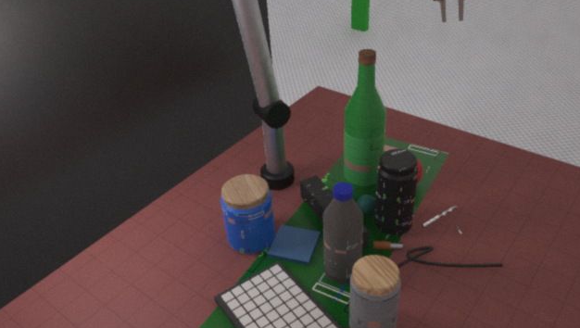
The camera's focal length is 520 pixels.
<question>Determine whether the point at (171, 99) or the battery at (387, 246) is closer to the camera.
[a] the point at (171, 99) [b] the battery at (387, 246)</question>
<answer>b</answer>
<question>Can you tell how far the tile at (294, 245) is from the camera?
[a] 63.6 cm [b] 93.6 cm</question>
<answer>b</answer>
<question>The point at (117, 156) vs the point at (287, 283), which is nearer the lens?
[a] the point at (117, 156) [b] the point at (287, 283)</question>
<answer>b</answer>
<question>Is the point at (40, 170) in excess of 40 cm from the lens?
[a] Yes [b] No</question>
<answer>a</answer>
<question>I'm trying to tell which is farther from the camera, the bottle at (364, 130) or the point at (362, 322).
[a] the point at (362, 322) [b] the bottle at (364, 130)</question>
<answer>b</answer>
